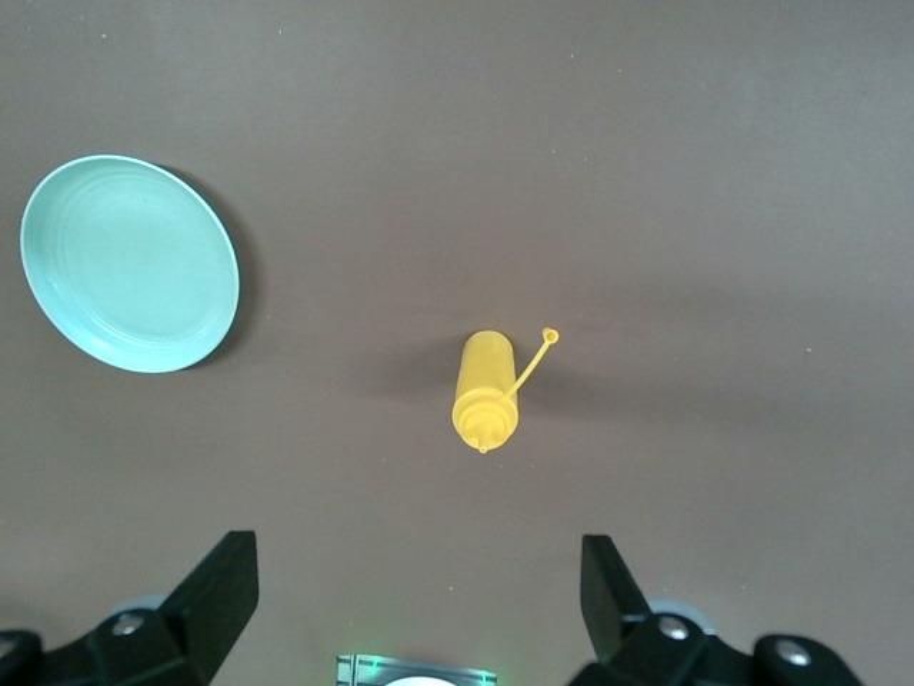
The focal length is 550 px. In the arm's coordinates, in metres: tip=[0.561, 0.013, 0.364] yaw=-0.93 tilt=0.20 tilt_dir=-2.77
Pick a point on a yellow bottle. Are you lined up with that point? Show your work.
Yellow bottle: at (487, 415)
Going straight down, the gripper lands at: (465, 288)
Error right in the picture ~ 0.020 m
Error up in the picture ~ -0.045 m
Picture right, in the arm's axes = (cos(yaw), sin(yaw)) = (cos(-0.93), sin(-0.93)) = (0.598, -0.802)
Picture up, in the arm's axes = (-sin(yaw), cos(yaw)) = (0.802, 0.598)
Move = error right * picture right + error up * picture up = 0.020 * (0.598, -0.802) + (-0.045) * (0.802, 0.598) = (-0.024, -0.043) m
Goal = tip + move = (0.561, 0.013) + (-0.024, -0.043) = (0.537, -0.030) m
Length of the move = sqrt((-0.024)**2 + (-0.043)**2) = 0.049 m
Lined up (within 0.02 m)? 0.049 >= 0.02, so no
